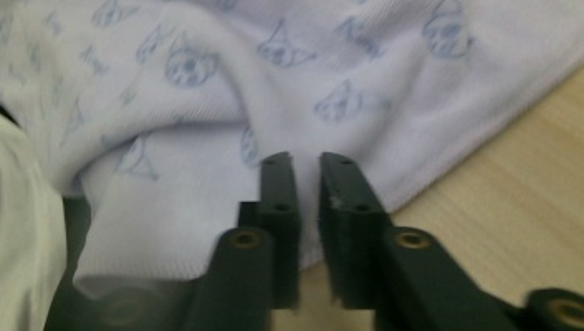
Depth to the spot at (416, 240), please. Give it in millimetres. 72 millimetres from the camera.
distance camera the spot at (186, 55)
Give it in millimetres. That's 166 millimetres.
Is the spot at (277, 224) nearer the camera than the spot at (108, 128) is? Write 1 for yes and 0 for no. 1
